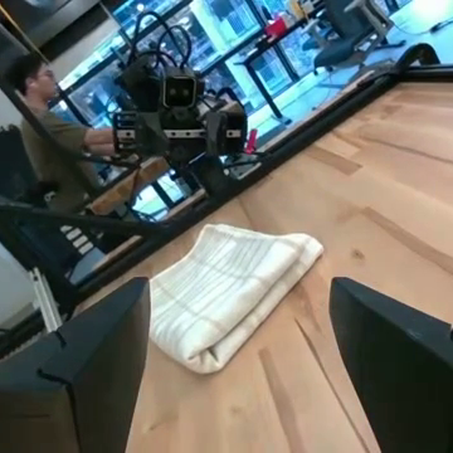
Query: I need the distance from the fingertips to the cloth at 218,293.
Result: 0.330 m
